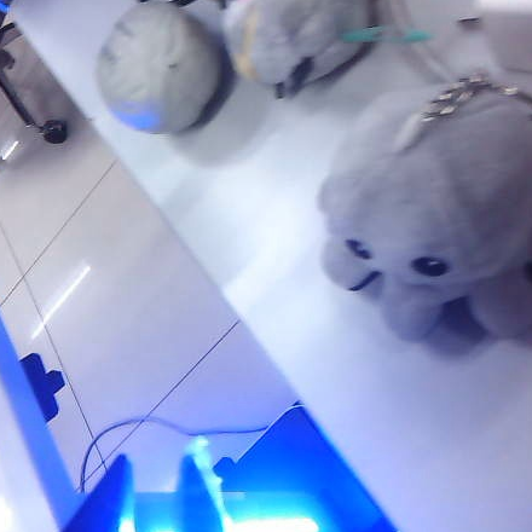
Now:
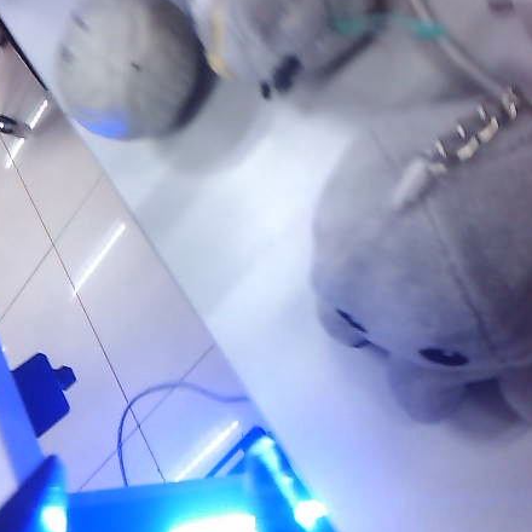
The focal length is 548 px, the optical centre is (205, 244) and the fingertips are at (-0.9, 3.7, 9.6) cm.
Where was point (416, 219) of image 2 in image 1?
[413, 156]
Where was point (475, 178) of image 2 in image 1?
[454, 128]
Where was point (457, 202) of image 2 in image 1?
[442, 143]
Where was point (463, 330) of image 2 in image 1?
[446, 237]
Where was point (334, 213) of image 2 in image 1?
[348, 163]
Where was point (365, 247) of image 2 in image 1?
[375, 181]
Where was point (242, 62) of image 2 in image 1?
[266, 62]
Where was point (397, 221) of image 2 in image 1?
[399, 160]
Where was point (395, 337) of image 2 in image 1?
[394, 251]
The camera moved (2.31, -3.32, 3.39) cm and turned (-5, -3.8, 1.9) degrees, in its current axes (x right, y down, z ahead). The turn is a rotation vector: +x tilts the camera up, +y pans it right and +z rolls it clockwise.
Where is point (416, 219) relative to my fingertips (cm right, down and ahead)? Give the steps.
Same point in image 1: (413, 156)
Lens distortion: small
Corrected for the turn = (413, 156) rotated by (5, 3.8, -1.9) degrees = (456, 95)
Shift in y = 95 - 219 = -124 px
Pixels from centre = 95 - 244 = -149 px
Depth = (focal length · move down - pixels from centre · move ahead) / shift = (548 · (-3.32) - (-149) · 3.39) / (-124) = (-1819.36 - (-505.11)) / (-124) = -1314.25 / (-124) = 10.6 cm
Right of the camera = (x - centre x) · depth / focal length = (416 - 205) · 10.6 / 548 = 4.1 cm
Down from the camera = (y - centre y) · depth / focal length = (219 - 244) · 10.6 / 548 = -0.5 cm
From the fingertips = (right, down, depth) - fingertips = (4.1, -0.5, 10.6) - (-0.9, 3.7, 9.6) = (5.0, -4.2, 1.0) cm
Is that point where the fingertips would close? no
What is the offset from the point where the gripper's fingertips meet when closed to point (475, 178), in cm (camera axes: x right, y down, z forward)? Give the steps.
Same point in image 1: (454, 128)
Lens distortion: small
Corrected for the turn = (454, 128) rotated by (5, 3.8, -1.9) degrees = (501, 63)
Shift in y = 63 - 178 = -115 px
Pixels from centre = 63 - 244 = -181 px
Depth = (focal length · move down - pixels from centre · move ahead) / shift = (548 · (-3.32) - (-181) · 3.39) / (-115) = (-1819.36 - (-613.59)) / (-115) = -1205.77 / (-115) = 10.5 cm
Right of the camera = (x - centre x) · depth / focal length = (475 - 205) · 10.5 / 548 = 5.2 cm
Down from the camera = (y - centre y) · depth / focal length = (178 - 244) · 10.5 / 548 = -1.3 cm
From the fingertips = (right, down, depth) - fingertips = (5.2, -1.3, 10.5) - (-0.9, 3.7, 9.6) = (6.1, -5.0, 0.9) cm
Is that point where the fingertips would close? no
